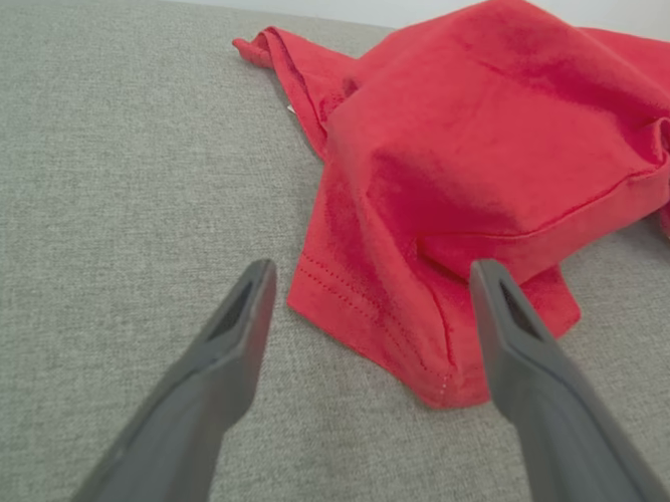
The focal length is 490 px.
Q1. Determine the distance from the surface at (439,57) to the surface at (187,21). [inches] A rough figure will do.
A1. 8 inches

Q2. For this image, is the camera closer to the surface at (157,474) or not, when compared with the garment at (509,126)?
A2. Yep

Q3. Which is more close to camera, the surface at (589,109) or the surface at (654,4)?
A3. The surface at (589,109)

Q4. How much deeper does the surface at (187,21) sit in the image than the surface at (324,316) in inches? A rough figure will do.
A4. 5 inches

